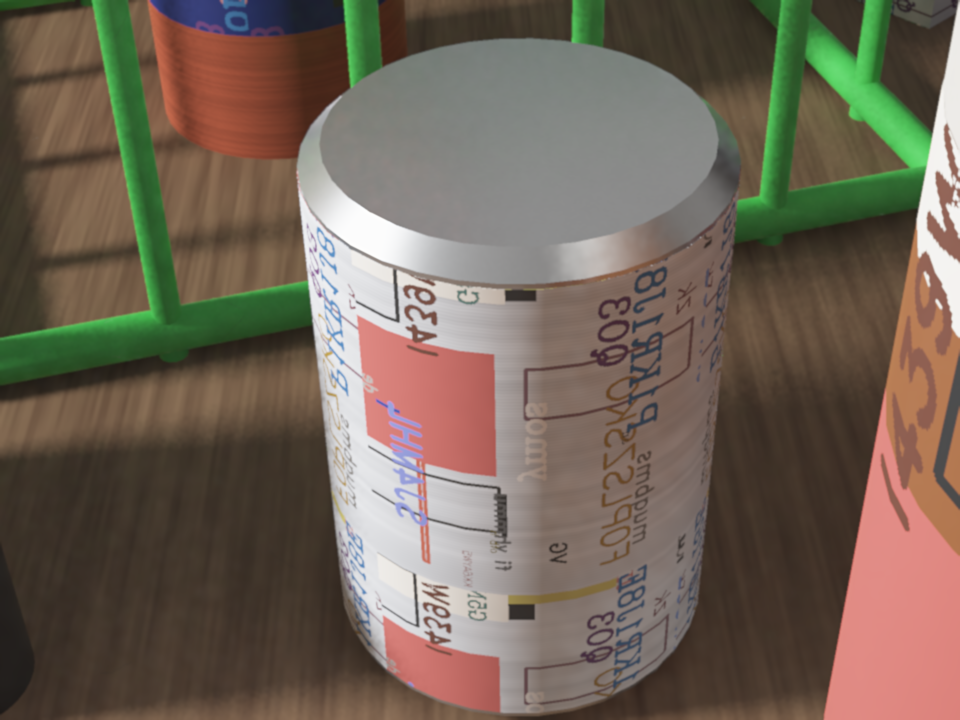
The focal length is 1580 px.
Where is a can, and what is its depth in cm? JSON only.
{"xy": [519, 363], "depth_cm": 24.5}
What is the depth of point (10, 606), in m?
0.302
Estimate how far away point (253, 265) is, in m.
0.423
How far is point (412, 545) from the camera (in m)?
0.279
